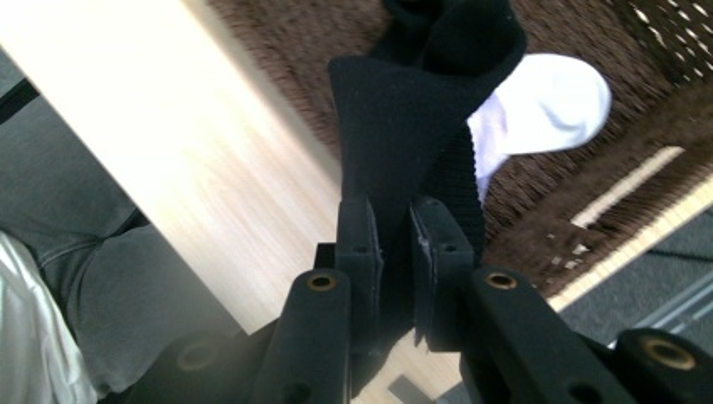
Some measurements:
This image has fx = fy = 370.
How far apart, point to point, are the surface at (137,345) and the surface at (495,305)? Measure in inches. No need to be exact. 20 inches.
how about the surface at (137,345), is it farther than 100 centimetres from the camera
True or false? False.
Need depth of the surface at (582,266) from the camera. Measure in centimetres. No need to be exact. 21 centimetres.
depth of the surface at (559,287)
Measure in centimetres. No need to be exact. 21 centimetres.
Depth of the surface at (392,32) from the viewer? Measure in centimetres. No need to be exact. 30 centimetres.
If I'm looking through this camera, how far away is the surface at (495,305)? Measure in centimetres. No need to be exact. 6 centimetres.
